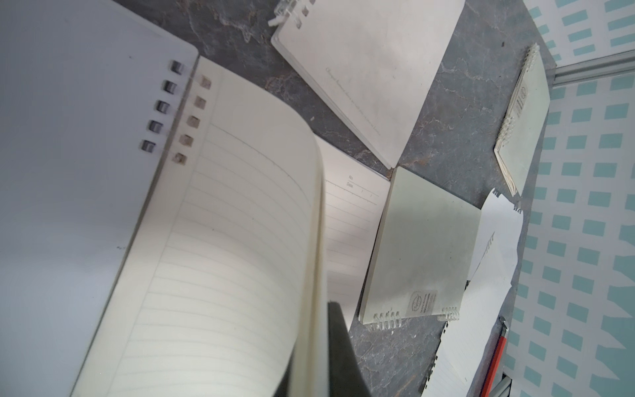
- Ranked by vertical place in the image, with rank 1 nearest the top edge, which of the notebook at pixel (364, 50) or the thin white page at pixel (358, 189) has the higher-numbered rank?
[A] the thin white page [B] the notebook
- A
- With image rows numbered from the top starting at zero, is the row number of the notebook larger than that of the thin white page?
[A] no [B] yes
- A
